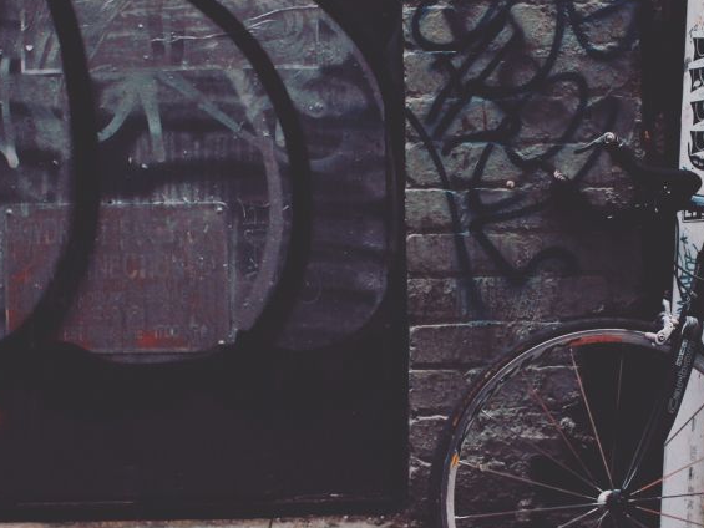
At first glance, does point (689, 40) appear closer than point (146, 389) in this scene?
Yes

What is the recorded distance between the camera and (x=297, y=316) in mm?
3870

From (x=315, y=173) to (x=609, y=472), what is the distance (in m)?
1.12

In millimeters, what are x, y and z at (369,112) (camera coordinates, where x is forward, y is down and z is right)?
(3814, -410, 48)

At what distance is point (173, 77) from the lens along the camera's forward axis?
3.85 metres

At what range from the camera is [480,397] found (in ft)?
10.3

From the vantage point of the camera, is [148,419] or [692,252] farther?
[148,419]

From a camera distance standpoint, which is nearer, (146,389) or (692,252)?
(692,252)

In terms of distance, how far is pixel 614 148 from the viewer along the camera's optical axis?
3136mm

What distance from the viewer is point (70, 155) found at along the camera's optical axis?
389 centimetres

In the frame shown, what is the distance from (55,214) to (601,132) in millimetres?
1485

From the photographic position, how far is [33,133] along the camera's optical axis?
3900 millimetres

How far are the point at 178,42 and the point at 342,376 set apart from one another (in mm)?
1004

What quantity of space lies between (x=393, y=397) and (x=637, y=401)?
2.23 ft

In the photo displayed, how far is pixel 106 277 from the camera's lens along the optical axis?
391 cm

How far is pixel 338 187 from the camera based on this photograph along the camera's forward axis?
3.84 meters

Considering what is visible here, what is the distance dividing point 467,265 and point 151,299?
87cm

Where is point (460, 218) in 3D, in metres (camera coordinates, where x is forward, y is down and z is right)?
(3.69, -0.12, 0.29)

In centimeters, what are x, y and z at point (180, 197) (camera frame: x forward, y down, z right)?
(388, -18, -46)

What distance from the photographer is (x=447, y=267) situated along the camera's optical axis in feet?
12.1

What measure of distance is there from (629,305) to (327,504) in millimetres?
1004
